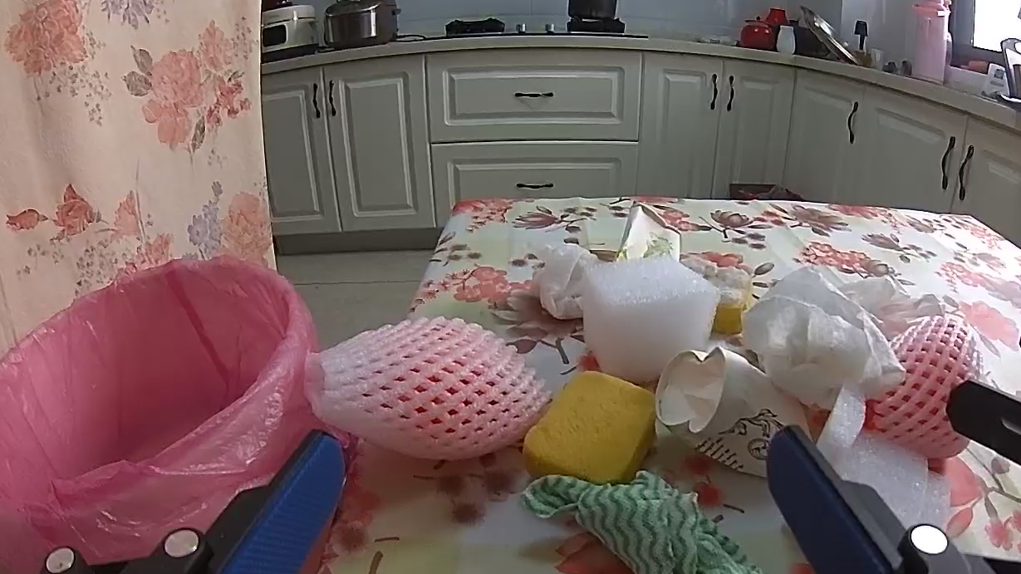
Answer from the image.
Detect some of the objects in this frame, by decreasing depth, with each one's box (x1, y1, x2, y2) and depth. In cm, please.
- silver rice cooker: [261, 5, 320, 62]; 163.1 cm
- crumpled white tissue: [533, 243, 597, 320]; 35.6 cm
- yellow sponge: [712, 292, 752, 336]; 34.4 cm
- white foam block: [582, 258, 719, 383]; 27.9 cm
- yellow sponge: [523, 371, 655, 483]; 23.8 cm
- crumpled white tissue: [743, 266, 905, 409]; 22.5 cm
- pink foam fruit net: [867, 316, 979, 460]; 21.8 cm
- pink foam fruit net: [307, 317, 549, 459]; 21.6 cm
- white foam block: [831, 432, 950, 529]; 18.9 cm

